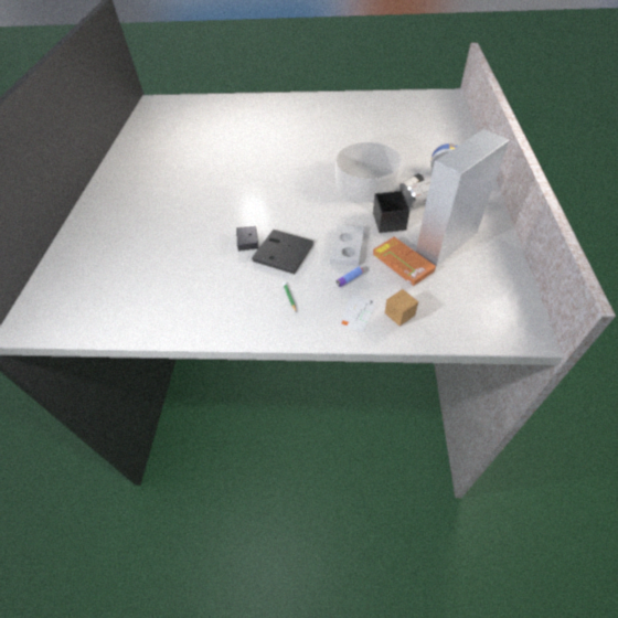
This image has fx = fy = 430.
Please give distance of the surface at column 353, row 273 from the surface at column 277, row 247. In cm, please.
19.3

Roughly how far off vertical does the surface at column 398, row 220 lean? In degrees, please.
0

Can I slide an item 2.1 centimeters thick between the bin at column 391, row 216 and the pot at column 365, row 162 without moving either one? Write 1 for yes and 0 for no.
1

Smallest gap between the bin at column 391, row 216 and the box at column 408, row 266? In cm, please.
3.5

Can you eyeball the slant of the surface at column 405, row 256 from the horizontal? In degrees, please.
0

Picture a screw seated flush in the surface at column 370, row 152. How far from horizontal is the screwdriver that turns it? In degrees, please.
1

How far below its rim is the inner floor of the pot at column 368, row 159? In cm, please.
6.4

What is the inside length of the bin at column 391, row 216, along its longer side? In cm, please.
7.2

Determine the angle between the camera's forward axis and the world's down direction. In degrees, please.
39

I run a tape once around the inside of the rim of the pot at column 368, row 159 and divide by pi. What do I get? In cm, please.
16.7

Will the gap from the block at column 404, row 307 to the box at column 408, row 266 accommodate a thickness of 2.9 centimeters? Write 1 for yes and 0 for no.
1

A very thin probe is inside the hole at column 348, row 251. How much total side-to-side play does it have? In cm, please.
3.3

